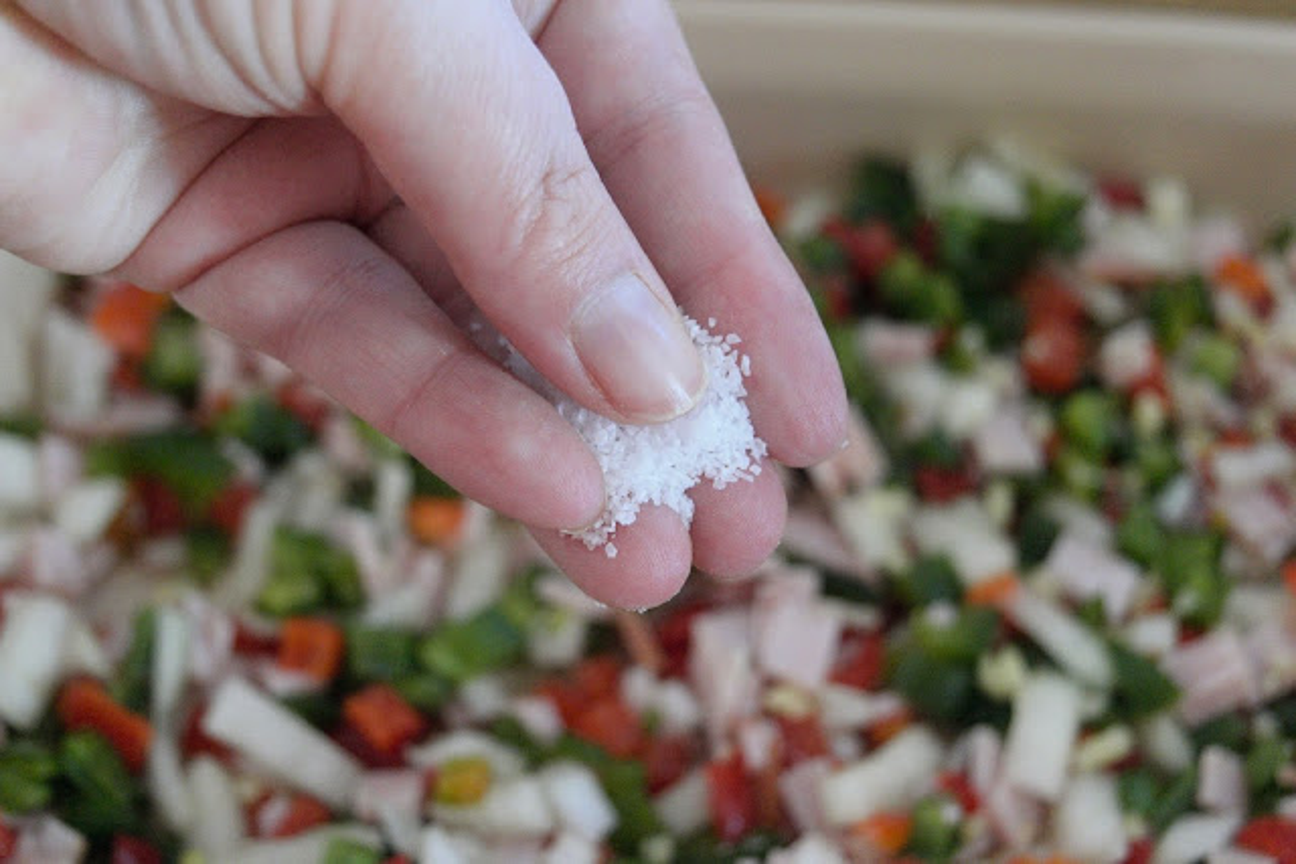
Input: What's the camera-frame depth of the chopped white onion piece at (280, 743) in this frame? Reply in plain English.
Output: About 0.300 metres from the camera.
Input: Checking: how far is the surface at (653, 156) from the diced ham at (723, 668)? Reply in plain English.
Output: Estimated: 0.080 metres.
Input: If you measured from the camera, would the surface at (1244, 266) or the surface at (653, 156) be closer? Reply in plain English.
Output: That would be the surface at (653, 156).
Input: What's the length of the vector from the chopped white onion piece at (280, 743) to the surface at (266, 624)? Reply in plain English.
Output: Looks like 0.022 metres.
